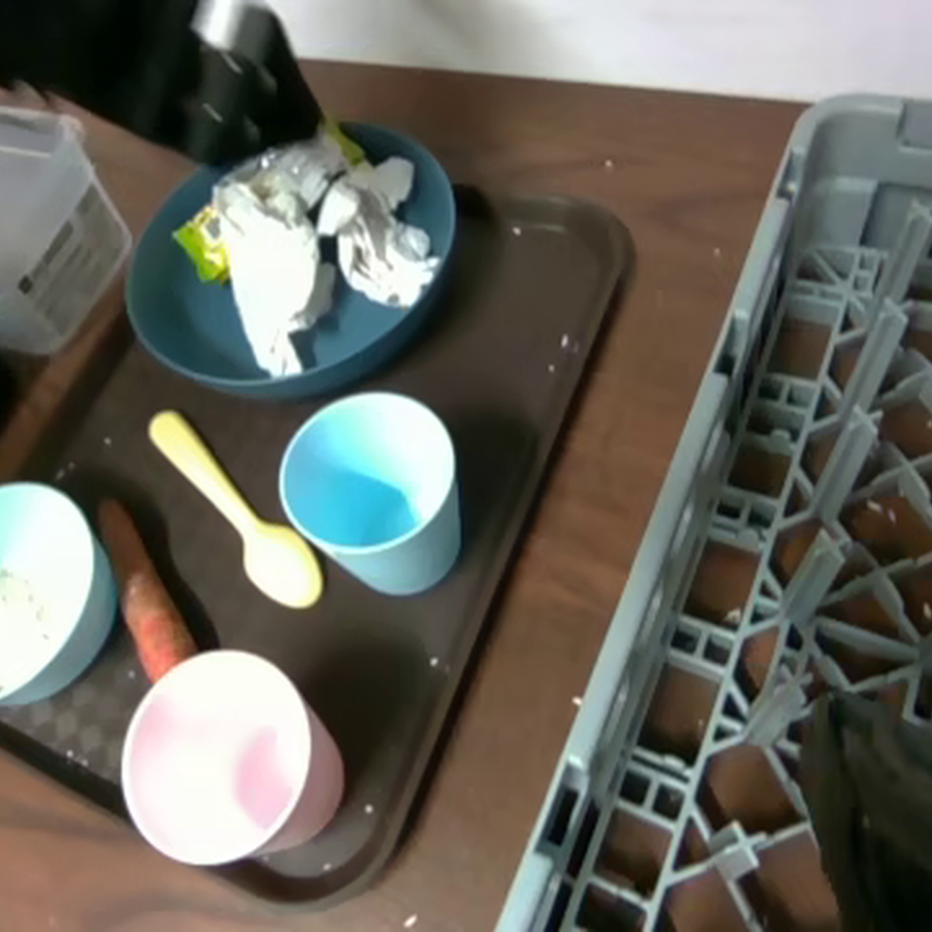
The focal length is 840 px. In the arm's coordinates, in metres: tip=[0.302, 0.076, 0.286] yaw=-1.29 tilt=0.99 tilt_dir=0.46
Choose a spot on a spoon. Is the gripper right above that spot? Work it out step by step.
Spoon: pixel (280, 560)
Going straight down, the gripper lands at: (537, 892)
Offset right in the picture ≈ -0.125 m
Offset up in the picture ≈ 0.161 m
Picture right, in the arm's axes = (cos(yaw), sin(yaw)) = (cos(-1.29), sin(-1.29)) = (0.277, -0.961)
Picture up, in the arm's axes = (-sin(yaw), cos(yaw)) = (0.961, 0.277)
Move = offset right * picture right + offset up * picture up = -0.125 * (0.277, -0.961) + 0.161 * (0.961, 0.277) = (0.120, 0.165) m
Goal = tip + move = (0.302, 0.076) + (0.120, 0.165) = (0.422, 0.241) m
Length of the move = sqrt(0.120^2 + 0.165^2) = 0.204 m
Lined up (within 0.02 m)? 0.204 >= 0.02, so no
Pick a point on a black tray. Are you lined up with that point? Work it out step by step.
Black tray: pixel (371, 651)
Going straight down, the gripper lands at: (537, 892)
Offset right in the picture ≈ -0.079 m
Offset up in the picture ≈ 0.112 m
Picture right, in the arm's axes = (cos(yaw), sin(yaw)) = (cos(-1.29), sin(-1.29)) = (0.277, -0.961)
Picture up, in the arm's axes = (-sin(yaw), cos(yaw)) = (0.961, 0.277)
Move = offset right * picture right + offset up * picture up = -0.079 * (0.277, -0.961) + 0.112 * (0.961, 0.277) = (0.086, 0.107) m
Goal = tip + move = (0.302, 0.076) + (0.086, 0.107) = (0.388, 0.183) m
Length of the move = sqrt(0.086^2 + 0.107^2) = 0.137 m
Lined up (within 0.02 m)? 0.137 >= 0.02, so no
